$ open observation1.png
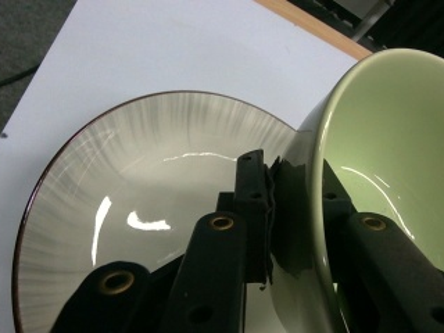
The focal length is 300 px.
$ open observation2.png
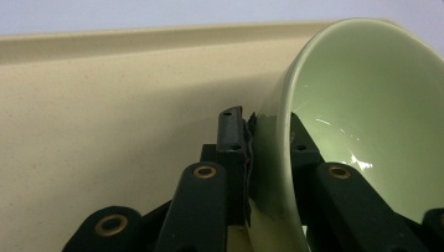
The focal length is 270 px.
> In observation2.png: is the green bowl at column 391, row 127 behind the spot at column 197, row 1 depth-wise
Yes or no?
No
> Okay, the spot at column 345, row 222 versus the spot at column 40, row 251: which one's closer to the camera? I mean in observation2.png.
The spot at column 345, row 222
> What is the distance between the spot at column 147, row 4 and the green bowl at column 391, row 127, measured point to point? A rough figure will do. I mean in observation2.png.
7 inches
